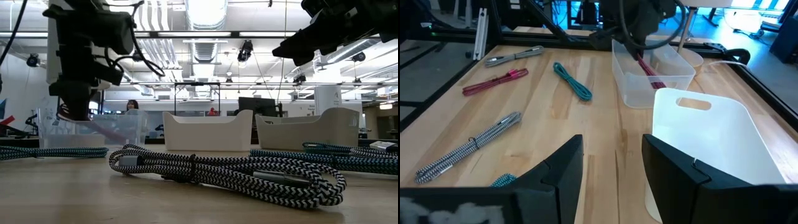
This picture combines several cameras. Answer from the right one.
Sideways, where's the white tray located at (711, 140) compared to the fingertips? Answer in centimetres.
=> Right by 19.1 centimetres.
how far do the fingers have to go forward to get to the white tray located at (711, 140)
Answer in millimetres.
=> 222 millimetres.
